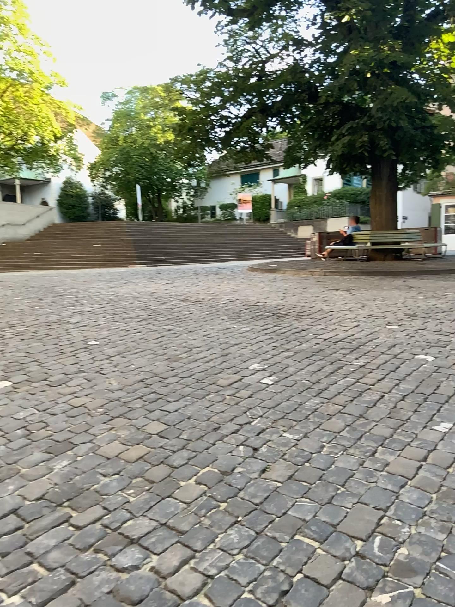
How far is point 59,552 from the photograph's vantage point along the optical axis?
200cm

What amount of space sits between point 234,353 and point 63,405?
1695mm

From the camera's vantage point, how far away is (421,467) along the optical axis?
8.31ft

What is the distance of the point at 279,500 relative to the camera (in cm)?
229

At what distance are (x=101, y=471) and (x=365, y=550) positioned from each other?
1.34 metres

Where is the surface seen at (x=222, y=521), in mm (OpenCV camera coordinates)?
(-16, 954, 2145)

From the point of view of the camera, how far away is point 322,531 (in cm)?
206

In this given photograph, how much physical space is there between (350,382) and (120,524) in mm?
2194

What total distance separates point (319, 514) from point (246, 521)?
32 centimetres

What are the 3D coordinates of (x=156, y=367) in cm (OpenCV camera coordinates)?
(-60, 60, 429)

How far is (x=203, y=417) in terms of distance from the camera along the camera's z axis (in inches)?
127

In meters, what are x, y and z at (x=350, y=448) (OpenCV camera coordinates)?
(0.68, 0.83, 2.76)

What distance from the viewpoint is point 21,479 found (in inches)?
100.0

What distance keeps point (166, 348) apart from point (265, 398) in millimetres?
1602

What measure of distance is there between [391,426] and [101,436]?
5.66 ft

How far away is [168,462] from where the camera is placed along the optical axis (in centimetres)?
267

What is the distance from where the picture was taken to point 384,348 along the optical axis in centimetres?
471

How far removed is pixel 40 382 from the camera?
3988 mm
